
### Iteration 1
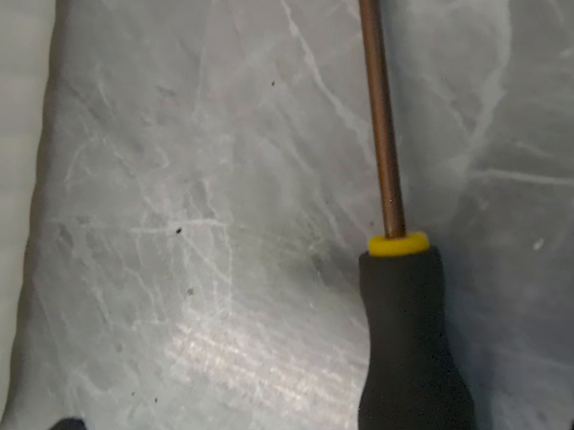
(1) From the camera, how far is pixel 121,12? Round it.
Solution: about 15 cm
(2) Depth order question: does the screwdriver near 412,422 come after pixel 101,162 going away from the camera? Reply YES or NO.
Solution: NO

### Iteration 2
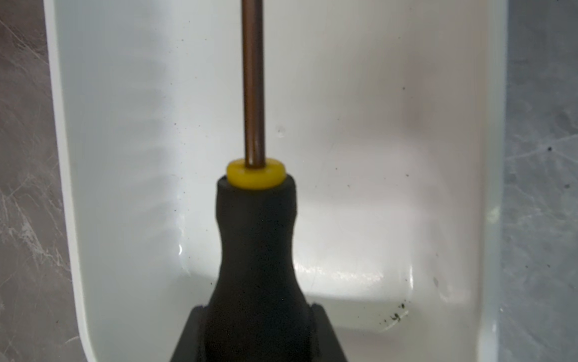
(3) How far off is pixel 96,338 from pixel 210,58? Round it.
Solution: about 14 cm
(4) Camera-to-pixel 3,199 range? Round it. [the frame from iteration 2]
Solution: about 25 cm
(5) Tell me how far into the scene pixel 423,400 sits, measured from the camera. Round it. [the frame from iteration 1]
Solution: about 11 cm
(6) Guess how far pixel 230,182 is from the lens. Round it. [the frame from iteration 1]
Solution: about 14 cm
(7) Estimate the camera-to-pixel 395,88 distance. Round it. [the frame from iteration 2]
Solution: about 16 cm
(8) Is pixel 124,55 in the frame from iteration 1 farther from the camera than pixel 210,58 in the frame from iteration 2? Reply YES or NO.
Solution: NO
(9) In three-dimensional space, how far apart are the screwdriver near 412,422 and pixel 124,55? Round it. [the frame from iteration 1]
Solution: about 12 cm
